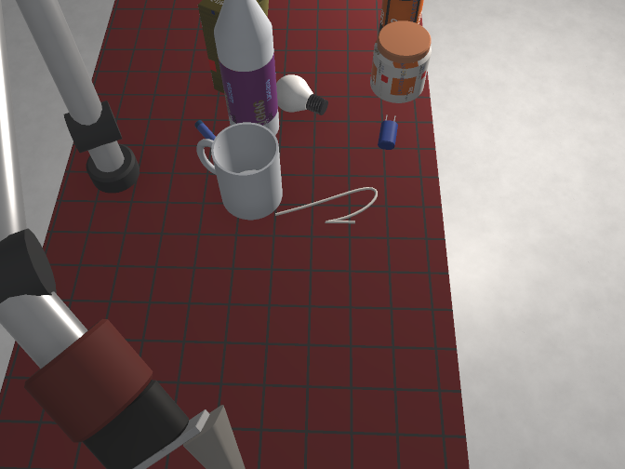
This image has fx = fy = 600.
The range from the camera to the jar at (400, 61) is 88 centimetres.
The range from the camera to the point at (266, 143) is 82 centimetres.
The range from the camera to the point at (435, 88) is 181 centimetres.
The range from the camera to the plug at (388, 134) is 89 centimetres.
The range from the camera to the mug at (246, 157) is 85 centimetres.
